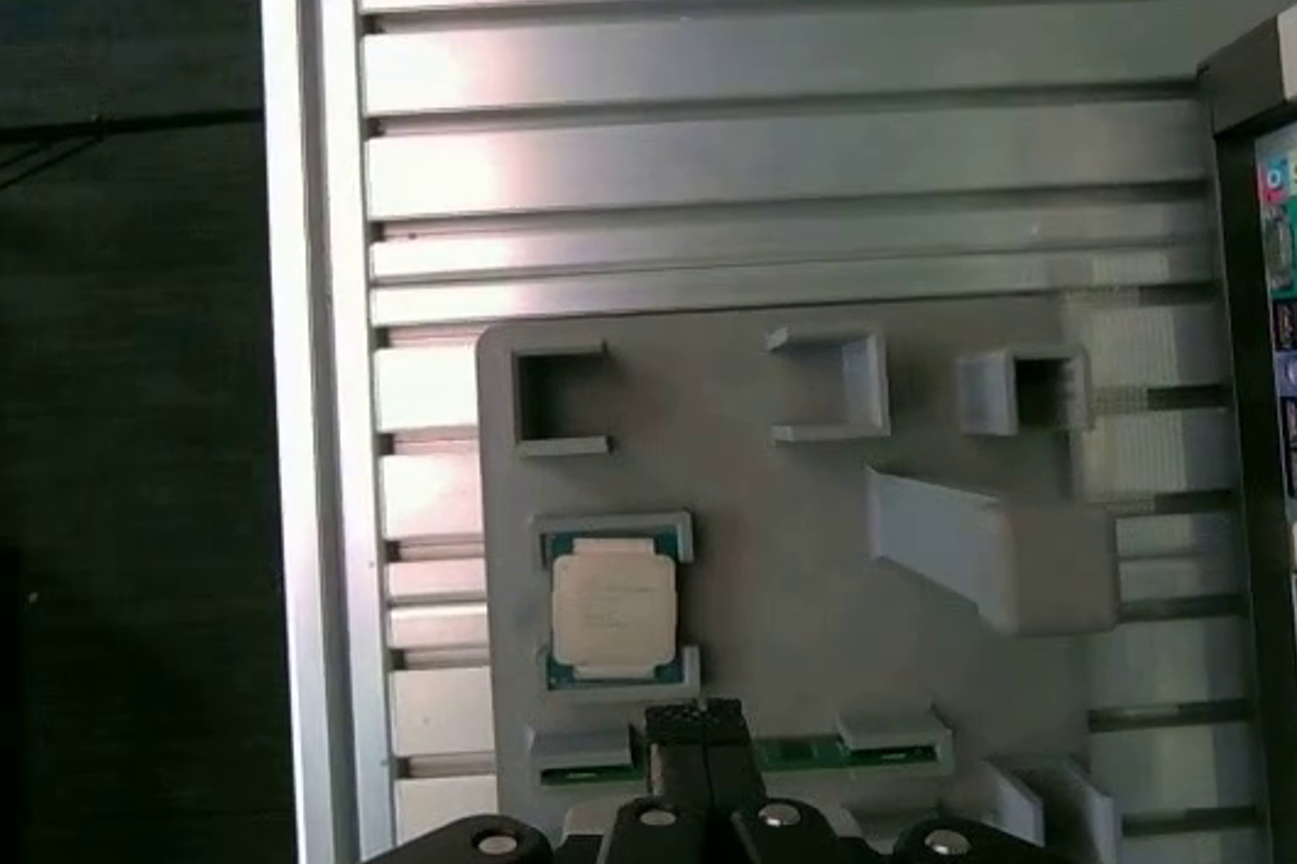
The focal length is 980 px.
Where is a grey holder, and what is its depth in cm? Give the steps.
Position in the image: (1031, 564)
Edges: (981, 612), (1000, 499)
Size in the image = √((1000 − 981)² + (612 − 499)²) = 115 px
Physical size ≈ 2.8 cm
Depth = focal length × physical size / size in the image = 980 × 2.8 / 115 = 23.9 cm
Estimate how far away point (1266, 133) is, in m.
0.345
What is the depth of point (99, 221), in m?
1.218
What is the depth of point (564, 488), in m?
0.358
